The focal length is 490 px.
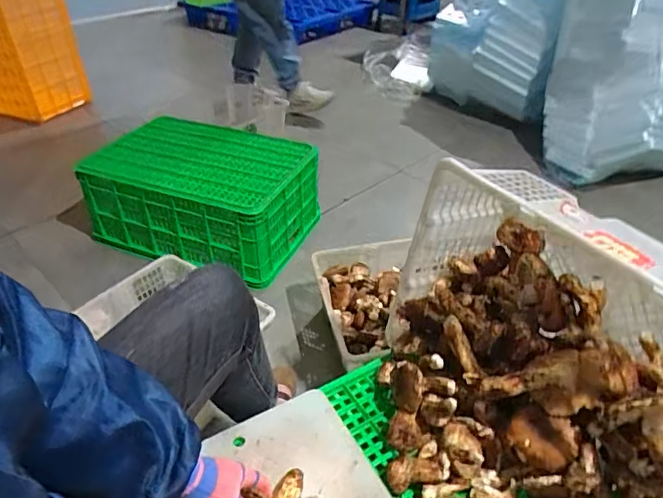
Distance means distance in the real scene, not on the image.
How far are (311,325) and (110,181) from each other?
2.327 feet

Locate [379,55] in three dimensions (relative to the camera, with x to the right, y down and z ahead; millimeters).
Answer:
(238, -962, 2426)

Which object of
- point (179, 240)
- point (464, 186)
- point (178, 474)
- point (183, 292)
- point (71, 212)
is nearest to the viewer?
point (178, 474)

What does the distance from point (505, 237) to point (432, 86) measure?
1.62 meters

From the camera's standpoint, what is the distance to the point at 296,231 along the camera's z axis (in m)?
1.51

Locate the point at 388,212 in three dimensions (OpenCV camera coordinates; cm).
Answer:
(18.7, -12.1, 160.1)

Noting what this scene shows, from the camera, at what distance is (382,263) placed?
1.22 meters

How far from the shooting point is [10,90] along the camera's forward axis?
7.816 feet

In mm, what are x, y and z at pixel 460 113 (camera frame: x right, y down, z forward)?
(577, -608, 2191)

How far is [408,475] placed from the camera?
64.5 centimetres

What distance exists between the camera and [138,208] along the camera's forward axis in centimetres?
138.6

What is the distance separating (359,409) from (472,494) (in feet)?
0.67

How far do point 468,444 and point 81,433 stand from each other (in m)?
0.47

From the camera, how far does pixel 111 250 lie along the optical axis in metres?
1.57

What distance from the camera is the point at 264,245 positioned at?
127.5cm

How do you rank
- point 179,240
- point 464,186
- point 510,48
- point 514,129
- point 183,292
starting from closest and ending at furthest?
point 183,292
point 464,186
point 179,240
point 510,48
point 514,129

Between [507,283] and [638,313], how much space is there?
16.9cm

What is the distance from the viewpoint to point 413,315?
0.76m

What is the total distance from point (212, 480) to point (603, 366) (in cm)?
46.5

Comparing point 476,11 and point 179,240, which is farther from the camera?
point 476,11

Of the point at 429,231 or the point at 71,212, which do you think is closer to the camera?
the point at 429,231

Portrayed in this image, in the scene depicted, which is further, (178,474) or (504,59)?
(504,59)

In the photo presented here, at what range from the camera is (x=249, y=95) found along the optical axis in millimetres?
2380
